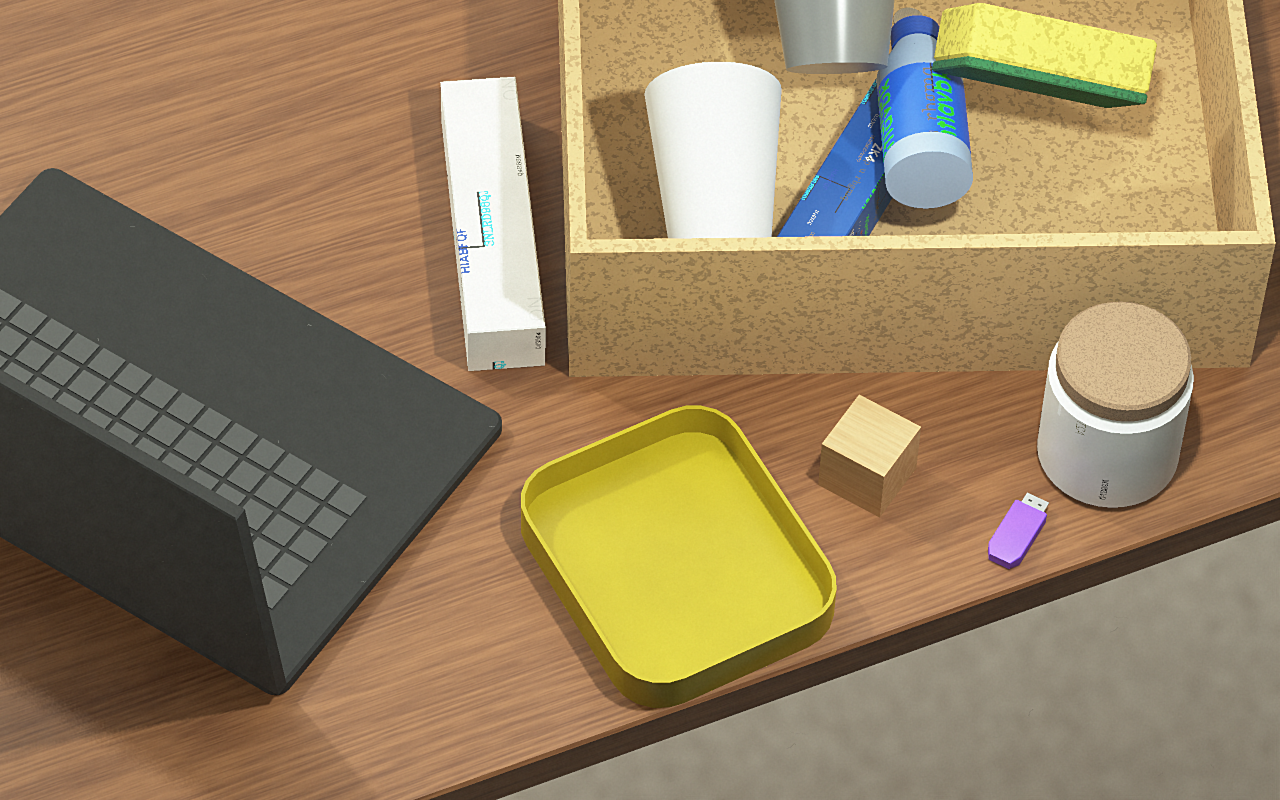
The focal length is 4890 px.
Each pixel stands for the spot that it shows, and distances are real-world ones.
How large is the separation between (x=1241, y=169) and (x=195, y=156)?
627mm

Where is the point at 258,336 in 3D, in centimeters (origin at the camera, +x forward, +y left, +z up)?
(285.6, 22.3, 3.7)

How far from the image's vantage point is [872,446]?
2.783 m

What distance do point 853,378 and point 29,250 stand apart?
0.492 metres

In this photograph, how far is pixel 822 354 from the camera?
2848 mm

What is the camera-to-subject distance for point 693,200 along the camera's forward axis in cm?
282.0

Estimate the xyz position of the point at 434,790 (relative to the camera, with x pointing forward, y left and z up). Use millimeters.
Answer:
(2694, 113, -215)

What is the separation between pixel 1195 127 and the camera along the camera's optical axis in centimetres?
297.2

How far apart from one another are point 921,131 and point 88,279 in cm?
49.7

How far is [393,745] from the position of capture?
8.891 feet

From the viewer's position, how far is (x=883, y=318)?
9.255ft

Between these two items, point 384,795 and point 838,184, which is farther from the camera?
point 838,184

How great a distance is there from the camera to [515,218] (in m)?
2.876

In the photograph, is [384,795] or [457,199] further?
[457,199]

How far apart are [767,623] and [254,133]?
46.5 centimetres

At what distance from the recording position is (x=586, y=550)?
2784 mm
